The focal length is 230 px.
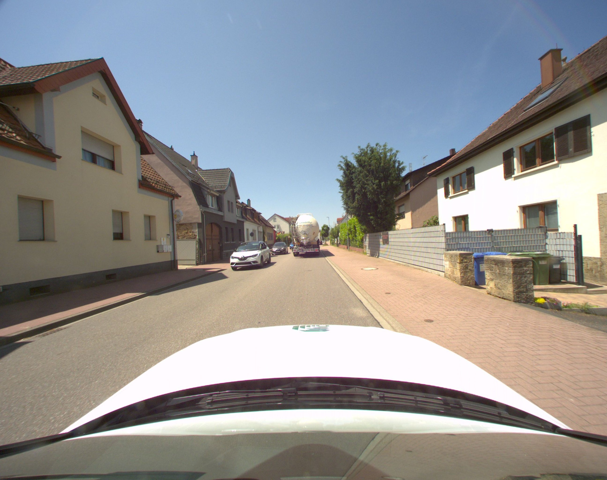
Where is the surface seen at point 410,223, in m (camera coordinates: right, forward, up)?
(10.30, 22.70, 1.44)

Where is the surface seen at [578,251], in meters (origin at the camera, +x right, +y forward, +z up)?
(8.77, 7.37, -0.41)

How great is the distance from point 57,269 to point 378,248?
1547 cm

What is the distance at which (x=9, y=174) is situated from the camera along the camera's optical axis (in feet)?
21.1

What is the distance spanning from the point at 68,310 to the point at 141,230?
669 centimetres

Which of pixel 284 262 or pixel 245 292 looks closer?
pixel 245 292

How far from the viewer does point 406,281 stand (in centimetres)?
718

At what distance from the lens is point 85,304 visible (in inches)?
242

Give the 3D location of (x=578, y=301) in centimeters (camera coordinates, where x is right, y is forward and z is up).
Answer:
(679, 570, -155)

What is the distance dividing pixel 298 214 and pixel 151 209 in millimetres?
10852

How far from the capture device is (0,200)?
6.22 metres

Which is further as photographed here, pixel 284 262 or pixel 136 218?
pixel 284 262

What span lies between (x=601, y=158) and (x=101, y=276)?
60.5 feet

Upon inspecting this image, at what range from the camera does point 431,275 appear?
315 inches

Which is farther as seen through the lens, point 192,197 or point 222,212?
point 222,212

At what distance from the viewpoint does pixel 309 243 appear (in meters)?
19.7

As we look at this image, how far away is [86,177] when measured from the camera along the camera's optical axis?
876cm

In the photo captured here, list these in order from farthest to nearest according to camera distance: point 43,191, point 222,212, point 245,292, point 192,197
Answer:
point 222,212
point 192,197
point 43,191
point 245,292

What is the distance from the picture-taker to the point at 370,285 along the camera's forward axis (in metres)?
6.98

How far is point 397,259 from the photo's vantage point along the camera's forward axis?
483 inches

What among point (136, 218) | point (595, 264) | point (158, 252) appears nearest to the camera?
point (595, 264)

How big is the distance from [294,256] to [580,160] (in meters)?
18.2

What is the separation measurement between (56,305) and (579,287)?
15.4m
